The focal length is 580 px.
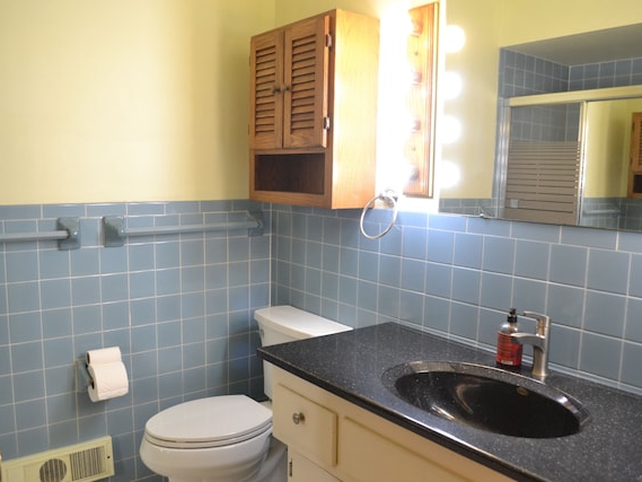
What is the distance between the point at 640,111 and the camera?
136 cm

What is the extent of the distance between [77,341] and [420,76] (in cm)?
154

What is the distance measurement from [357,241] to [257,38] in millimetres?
858

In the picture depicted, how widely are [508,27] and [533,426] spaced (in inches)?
42.4

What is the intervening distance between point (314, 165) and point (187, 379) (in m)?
1.04

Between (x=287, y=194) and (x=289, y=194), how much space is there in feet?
0.05

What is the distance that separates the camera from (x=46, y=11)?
78.4 inches

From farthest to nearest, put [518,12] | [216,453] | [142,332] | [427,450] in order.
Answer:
[142,332] > [216,453] > [518,12] > [427,450]

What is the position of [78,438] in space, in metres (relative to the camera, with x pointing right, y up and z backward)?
(-0.91, -0.74, -2.18)

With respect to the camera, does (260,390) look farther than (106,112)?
Yes

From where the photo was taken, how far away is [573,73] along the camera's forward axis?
1.48 metres

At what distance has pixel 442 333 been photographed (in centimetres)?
187

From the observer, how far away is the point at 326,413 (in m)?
1.51

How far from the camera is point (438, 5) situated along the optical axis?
6.02ft

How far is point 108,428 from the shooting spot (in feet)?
7.39

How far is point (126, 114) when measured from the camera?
2.19 metres

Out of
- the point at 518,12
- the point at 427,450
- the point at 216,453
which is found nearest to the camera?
the point at 427,450

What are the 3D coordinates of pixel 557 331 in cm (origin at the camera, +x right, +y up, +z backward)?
(64, -24, -157)

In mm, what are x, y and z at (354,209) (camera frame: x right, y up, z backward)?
(127, 118, -2190)

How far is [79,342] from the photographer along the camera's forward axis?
85.1 inches

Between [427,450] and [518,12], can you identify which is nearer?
[427,450]

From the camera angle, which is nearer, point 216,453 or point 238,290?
point 216,453

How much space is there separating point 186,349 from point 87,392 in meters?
0.42
